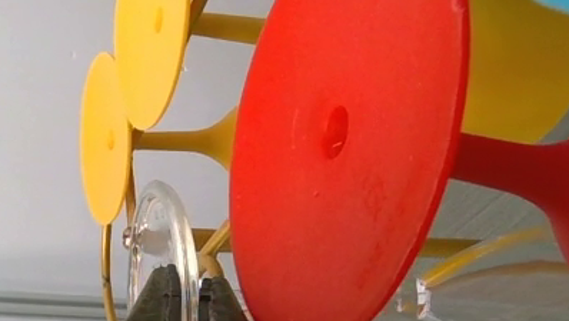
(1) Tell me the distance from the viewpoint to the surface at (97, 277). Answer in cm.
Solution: 84.8 centimetres
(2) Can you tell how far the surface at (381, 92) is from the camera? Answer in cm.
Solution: 9.2 centimetres
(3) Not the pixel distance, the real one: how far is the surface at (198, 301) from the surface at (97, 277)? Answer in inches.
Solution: 30.8 inches
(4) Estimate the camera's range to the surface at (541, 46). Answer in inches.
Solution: 9.8 inches
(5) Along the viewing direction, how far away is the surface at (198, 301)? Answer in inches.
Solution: 4.7 inches
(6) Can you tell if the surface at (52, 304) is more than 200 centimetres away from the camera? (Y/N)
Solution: N
